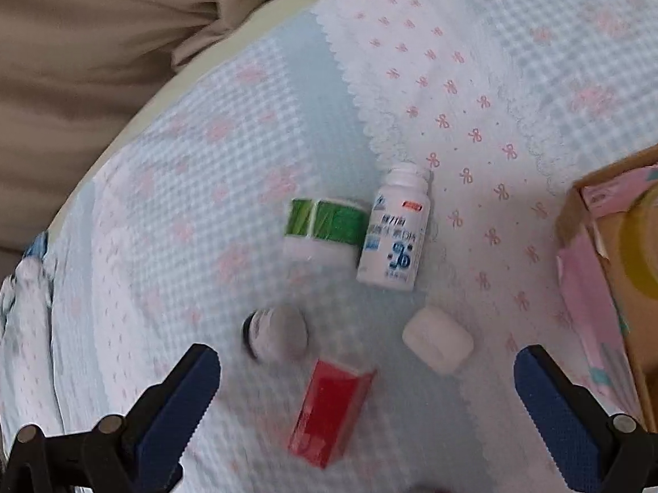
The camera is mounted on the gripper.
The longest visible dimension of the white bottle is 109 mm.
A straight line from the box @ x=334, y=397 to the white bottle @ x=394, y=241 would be 142 mm long.
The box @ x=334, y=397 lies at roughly 278 mm from the camera.
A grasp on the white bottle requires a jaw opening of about 47 mm.
